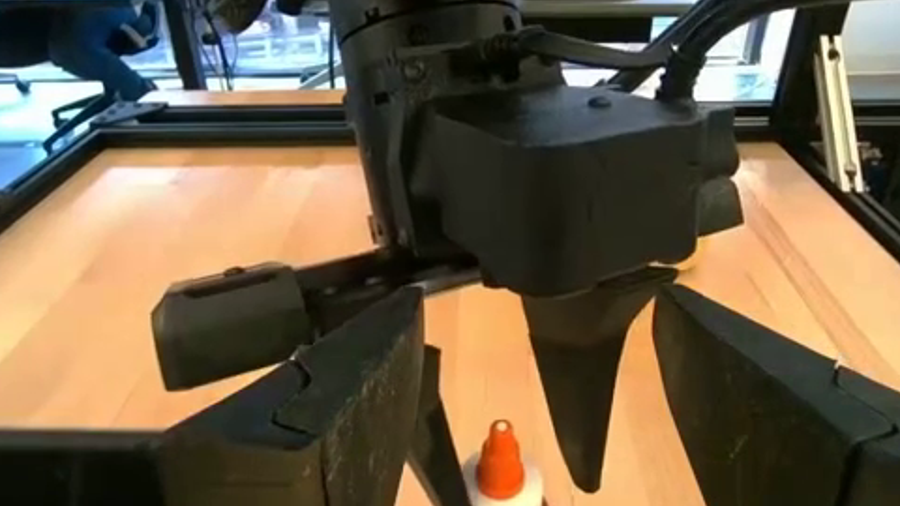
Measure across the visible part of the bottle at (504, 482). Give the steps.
Real size ≈ 2.4 cm
Edges: (469, 491), (540, 475)
Size in the image = √((540 − 469)² + (491 − 475)²) = 73 px
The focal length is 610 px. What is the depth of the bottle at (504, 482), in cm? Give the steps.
Depth = focal length × real size ÷ size in the image = 610 × 2.4 ÷ 73 = 20.1 cm
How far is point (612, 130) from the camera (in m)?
0.123
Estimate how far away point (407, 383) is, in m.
0.092
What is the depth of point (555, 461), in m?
0.311
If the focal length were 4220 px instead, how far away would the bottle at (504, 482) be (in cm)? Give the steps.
Depth = focal length × real size ÷ size in the image = 4220 × 2.4 ÷ 73 = 138.7 cm
